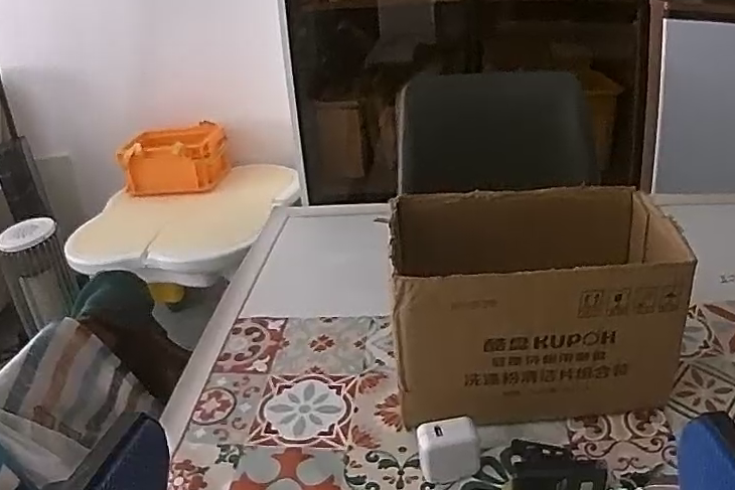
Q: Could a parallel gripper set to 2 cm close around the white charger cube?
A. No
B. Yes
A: A
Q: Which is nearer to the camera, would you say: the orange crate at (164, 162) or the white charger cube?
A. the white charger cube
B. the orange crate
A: A
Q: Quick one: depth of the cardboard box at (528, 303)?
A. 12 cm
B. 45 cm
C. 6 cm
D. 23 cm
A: B
